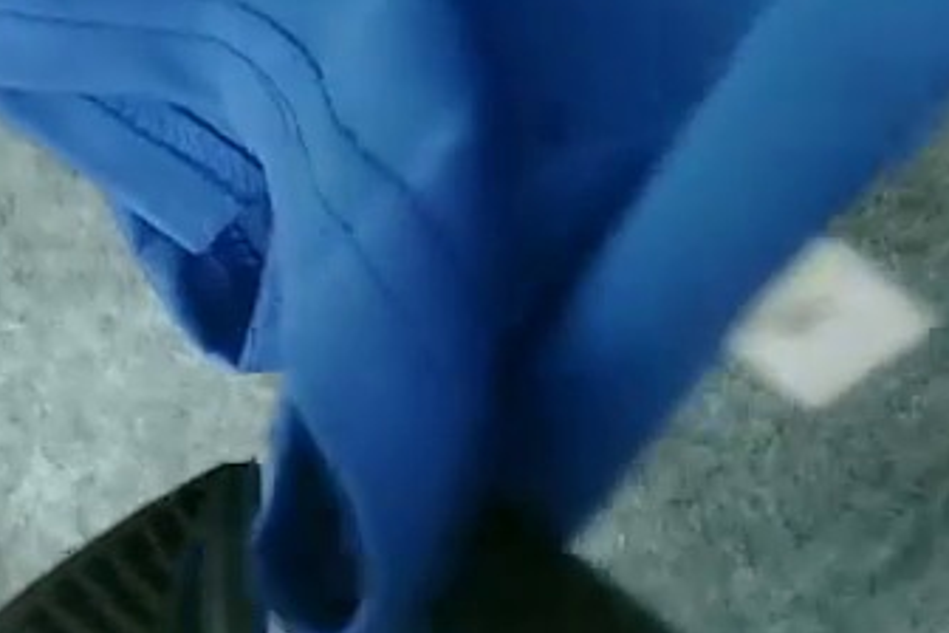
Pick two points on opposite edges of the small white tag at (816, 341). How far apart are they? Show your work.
Physical size ≈ 2.5 cm
Opposite edges: (772, 386), (886, 272)
Size in pixels = √((886 − 772)² + (386 − 272)²) = 161 px
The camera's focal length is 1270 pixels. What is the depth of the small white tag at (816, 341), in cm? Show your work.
Depth = focal length × physical size ÷ size in pixels = 1270 × 2.5 ÷ 161 = 19.7 cm
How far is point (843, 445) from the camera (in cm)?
21.3
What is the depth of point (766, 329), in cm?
20.9
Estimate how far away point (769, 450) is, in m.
0.21
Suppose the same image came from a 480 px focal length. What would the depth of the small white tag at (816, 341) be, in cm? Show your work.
Depth = focal length × physical size ÷ size in pixels = 480 × 2.5 ÷ 161 = 7.5 cm
